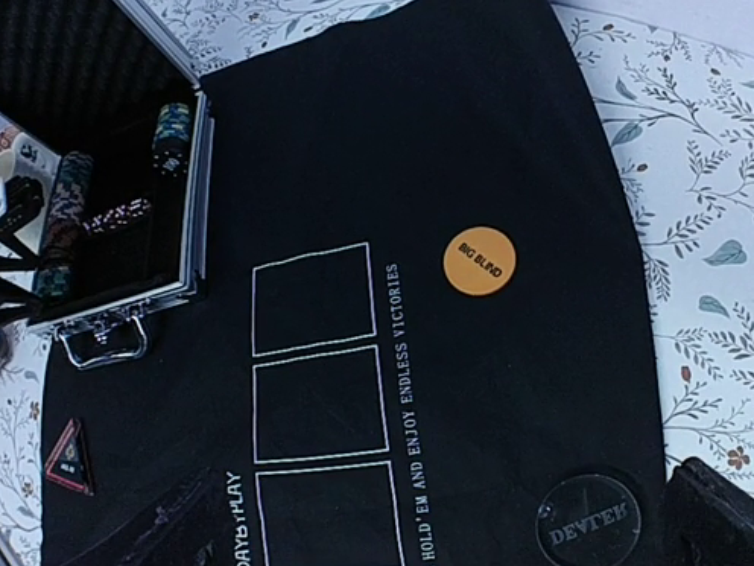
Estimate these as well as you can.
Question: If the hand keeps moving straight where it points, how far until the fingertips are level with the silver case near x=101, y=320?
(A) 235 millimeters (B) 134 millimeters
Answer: A

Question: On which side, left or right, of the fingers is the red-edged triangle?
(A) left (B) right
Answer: A

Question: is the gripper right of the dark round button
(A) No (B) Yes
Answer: A

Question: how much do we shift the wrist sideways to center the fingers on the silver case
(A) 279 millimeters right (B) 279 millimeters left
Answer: B

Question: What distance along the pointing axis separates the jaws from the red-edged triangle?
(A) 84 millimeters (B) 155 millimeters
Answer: B

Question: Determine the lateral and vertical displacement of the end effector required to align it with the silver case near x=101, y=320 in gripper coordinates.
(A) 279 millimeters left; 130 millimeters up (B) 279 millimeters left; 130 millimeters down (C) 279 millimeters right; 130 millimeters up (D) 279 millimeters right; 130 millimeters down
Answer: B

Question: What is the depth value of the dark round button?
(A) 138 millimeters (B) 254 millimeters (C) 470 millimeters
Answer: B

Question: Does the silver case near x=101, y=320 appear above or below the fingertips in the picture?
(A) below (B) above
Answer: B

